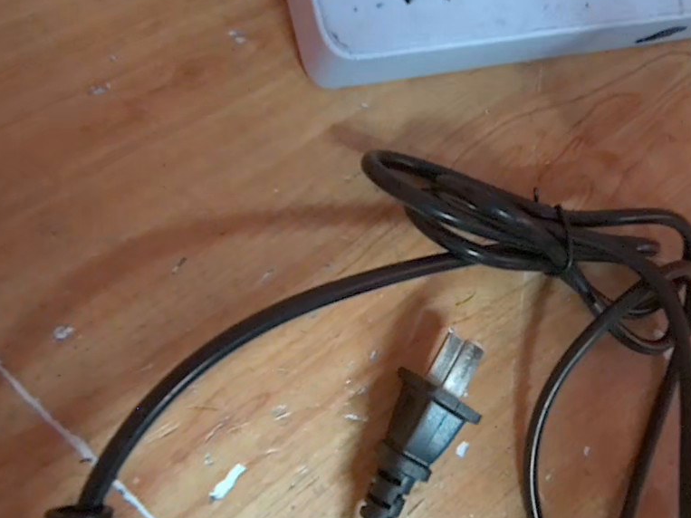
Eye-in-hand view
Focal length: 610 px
The range from the camera to the point at (637,34) is 19.0 centimeters.
Along the camera's viewing axis, the point at (194,219) is 16.7 centimeters out.
The camera is separated from the point at (266,11) by 17.8 centimeters.
In this image, the depth of the point at (132,176) is roughly 16.4 centimeters.
Judging by eye, the point at (162,207) is 16.5 centimeters from the camera.
